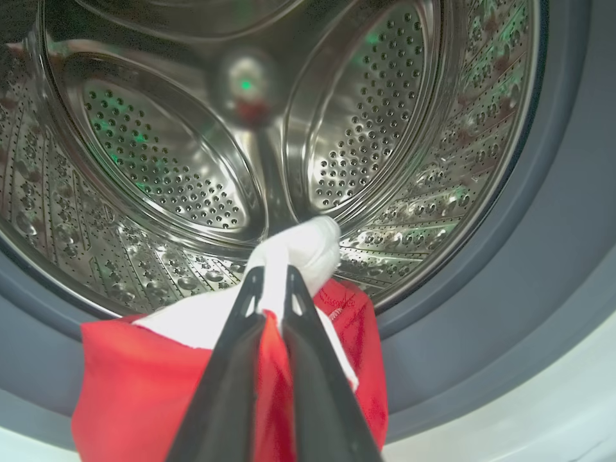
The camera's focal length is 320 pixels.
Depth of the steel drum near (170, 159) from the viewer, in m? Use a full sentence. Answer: The steel drum near (170, 159) is at a depth of 0.384 meters.
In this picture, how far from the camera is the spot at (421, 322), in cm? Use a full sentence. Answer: From the viewpoint of this photo, the spot at (421, 322) is 19.7 centimeters away.
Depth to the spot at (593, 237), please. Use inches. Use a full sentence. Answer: The spot at (593, 237) appears at a camera distance of 4.9 inches.
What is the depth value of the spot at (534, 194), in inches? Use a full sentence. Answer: The spot at (534, 194) lies at roughly 6.3 inches from the camera.
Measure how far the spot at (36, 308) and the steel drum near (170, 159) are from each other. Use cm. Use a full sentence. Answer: The distance from the spot at (36, 308) to the steel drum near (170, 159) is 26.0 centimeters.
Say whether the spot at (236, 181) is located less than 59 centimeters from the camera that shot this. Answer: yes
